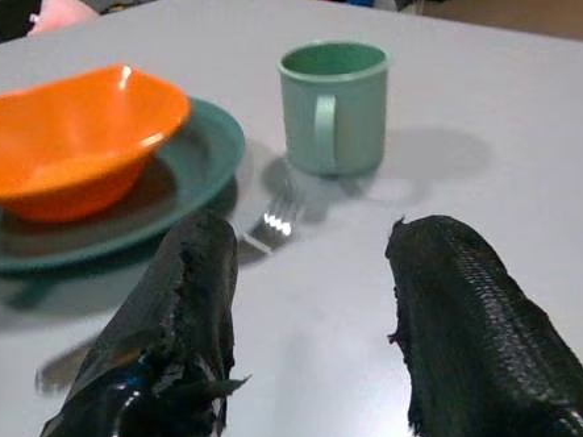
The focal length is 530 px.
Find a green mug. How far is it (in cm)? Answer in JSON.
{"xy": [332, 80], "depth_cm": 35.2}
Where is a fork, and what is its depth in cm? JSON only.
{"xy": [273, 229], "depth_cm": 34.2}
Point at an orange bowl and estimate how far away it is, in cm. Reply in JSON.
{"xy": [57, 150], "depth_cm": 42.1}
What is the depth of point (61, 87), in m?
0.426
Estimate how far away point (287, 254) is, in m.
0.322
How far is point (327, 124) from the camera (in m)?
0.360
